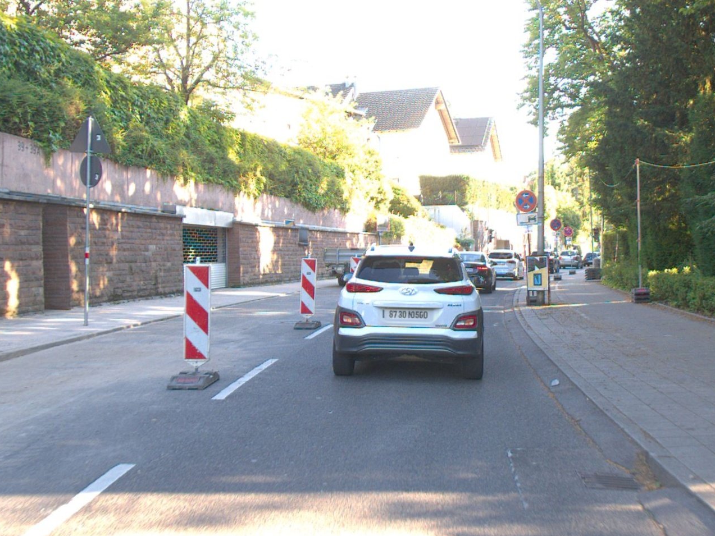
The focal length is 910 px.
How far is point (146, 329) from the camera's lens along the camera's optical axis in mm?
18062

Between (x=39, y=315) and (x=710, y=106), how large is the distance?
1680 cm

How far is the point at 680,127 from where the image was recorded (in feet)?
77.8

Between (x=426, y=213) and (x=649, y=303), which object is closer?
(x=649, y=303)

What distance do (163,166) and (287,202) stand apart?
1355 cm

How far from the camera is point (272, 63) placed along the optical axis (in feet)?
112

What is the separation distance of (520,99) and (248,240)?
50.4ft

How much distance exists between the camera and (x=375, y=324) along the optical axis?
1012cm

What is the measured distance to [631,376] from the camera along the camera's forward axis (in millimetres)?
10399

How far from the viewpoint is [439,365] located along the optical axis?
10494 mm

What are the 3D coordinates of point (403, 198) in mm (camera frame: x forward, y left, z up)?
(75702, -3856, 5514)

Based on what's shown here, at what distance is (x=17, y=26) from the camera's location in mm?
20395

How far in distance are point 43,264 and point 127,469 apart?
1394 centimetres

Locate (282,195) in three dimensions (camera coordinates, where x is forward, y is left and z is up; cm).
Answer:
(4043, 333, 306)

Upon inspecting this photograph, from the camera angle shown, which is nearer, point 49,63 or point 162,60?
point 49,63

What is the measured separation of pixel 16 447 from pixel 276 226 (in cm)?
3093

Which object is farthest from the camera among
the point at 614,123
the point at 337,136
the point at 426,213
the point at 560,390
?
the point at 426,213

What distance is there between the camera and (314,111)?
52022 millimetres

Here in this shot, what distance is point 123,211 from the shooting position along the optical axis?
971 inches

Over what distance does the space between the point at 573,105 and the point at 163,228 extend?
78.0 ft

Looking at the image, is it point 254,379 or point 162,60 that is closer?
point 254,379

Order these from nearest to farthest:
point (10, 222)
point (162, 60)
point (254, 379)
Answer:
point (254, 379) < point (10, 222) < point (162, 60)

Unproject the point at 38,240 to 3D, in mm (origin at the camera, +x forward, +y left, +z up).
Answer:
(19398, 6648, 560)
